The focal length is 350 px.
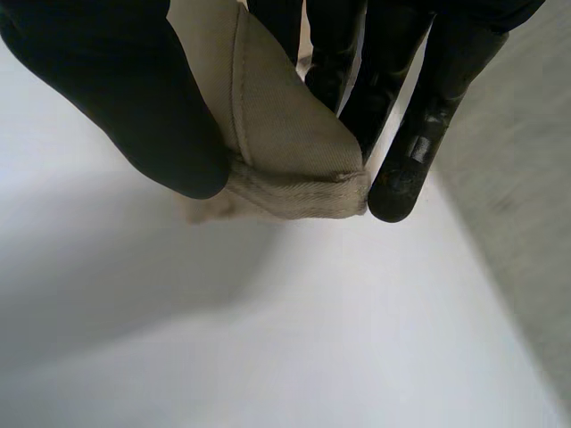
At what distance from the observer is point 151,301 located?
1.016 ft

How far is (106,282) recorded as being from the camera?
0.297 metres

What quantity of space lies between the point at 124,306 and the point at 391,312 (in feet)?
1.024

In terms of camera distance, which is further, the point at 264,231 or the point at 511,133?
the point at 511,133

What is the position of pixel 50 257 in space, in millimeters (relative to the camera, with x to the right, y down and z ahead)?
(-187, 37, 281)

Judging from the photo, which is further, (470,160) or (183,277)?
(470,160)

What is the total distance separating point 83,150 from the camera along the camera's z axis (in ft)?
1.056

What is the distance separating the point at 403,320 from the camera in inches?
17.65

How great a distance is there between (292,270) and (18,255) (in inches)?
9.91

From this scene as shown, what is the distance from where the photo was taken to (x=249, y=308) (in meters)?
0.355

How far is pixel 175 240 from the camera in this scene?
0.340 metres

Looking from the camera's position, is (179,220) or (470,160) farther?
(470,160)

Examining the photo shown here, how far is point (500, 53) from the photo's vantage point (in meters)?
0.548

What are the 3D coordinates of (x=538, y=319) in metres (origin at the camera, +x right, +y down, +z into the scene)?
(0.398, 0.169, 0.540)

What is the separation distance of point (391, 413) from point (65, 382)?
32.8 cm

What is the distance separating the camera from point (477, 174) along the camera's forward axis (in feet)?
1.904

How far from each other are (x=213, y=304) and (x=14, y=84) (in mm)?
266

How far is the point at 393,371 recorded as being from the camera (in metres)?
0.415

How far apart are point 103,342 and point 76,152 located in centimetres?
16.9

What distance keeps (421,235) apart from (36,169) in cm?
48.4

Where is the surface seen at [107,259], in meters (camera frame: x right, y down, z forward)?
(-0.151, 0.042, 0.303)
